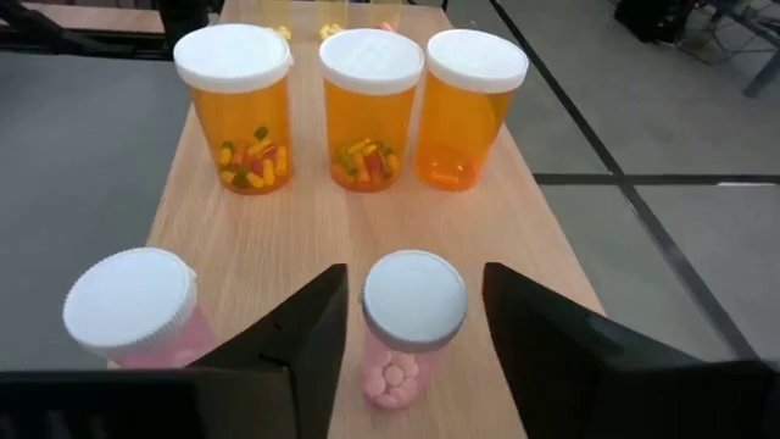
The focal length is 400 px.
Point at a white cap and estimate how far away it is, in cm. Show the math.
Position in the image: (372, 60)
Edges: (321, 62), (423, 62)
Size in the image = 423 - 321 = 102 px
Actual size: about 4.4 cm
Distance = focal length * actual size / size in the image = 400 * 4.4 / 102 = 17.3 cm
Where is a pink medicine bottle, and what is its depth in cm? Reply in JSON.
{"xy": [134, 317], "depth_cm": 9.0}
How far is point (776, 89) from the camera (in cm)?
238.7
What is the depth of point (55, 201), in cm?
37.0
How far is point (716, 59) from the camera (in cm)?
262.3
